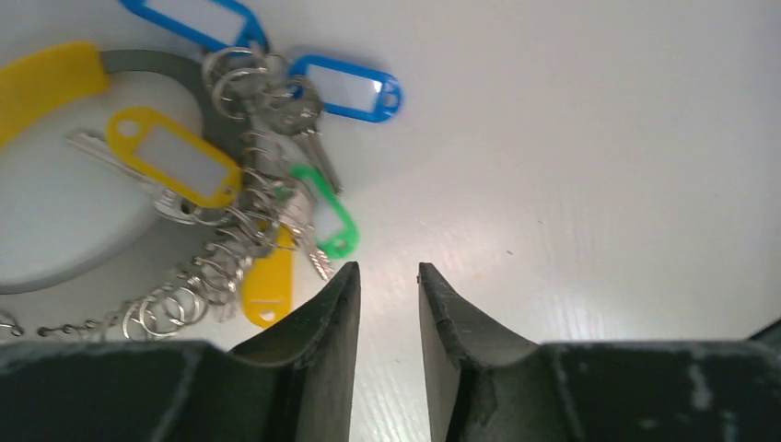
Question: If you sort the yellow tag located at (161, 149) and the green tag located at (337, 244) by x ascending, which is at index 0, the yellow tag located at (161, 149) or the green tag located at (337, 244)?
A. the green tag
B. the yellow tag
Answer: B

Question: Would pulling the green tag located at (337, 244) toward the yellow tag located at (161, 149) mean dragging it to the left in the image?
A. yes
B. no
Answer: A

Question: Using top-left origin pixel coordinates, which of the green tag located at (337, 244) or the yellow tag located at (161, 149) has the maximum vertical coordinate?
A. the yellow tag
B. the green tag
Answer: B

